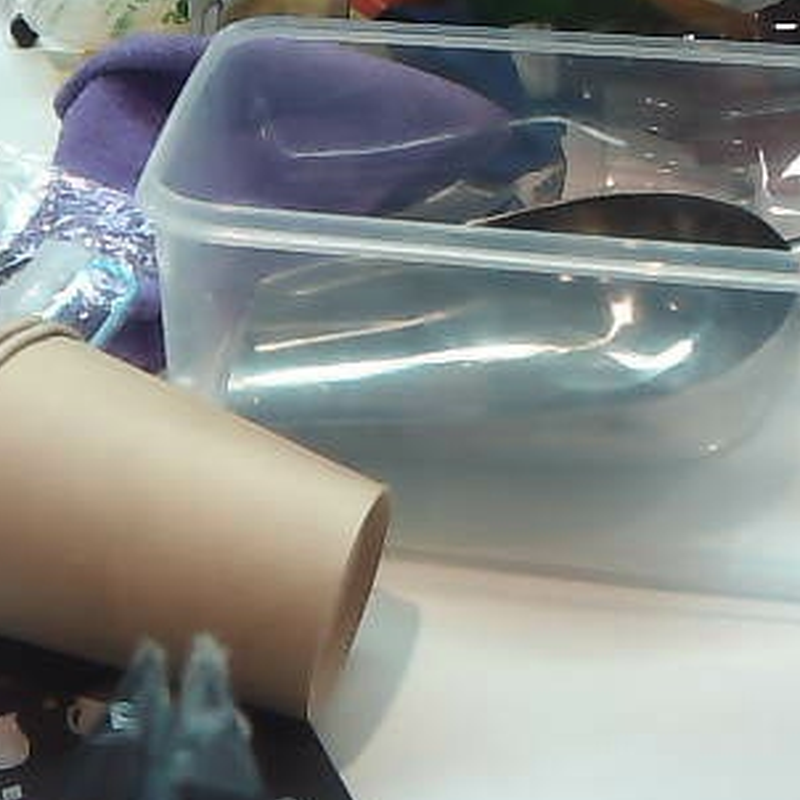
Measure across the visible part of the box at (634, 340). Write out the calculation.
Physical size ≈ 16.5 cm
Opposite edges: (618, 577), (655, 41)
Size in the image = √((655 − 618)² + (577 − 41)²) = 537 px
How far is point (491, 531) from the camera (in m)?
0.319
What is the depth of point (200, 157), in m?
0.339
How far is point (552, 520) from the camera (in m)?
0.314
